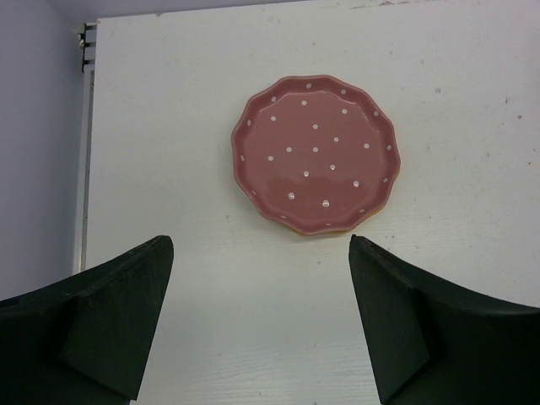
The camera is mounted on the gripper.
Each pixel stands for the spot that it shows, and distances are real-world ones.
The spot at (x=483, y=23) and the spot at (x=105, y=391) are 23.0 inches apart.
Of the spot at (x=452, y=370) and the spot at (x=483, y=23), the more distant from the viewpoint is the spot at (x=483, y=23).
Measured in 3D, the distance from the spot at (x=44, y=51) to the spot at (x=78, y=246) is 10.0 inches.
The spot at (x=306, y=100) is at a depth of 15.8 inches.
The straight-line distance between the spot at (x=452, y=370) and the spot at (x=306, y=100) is 14.6 inches.
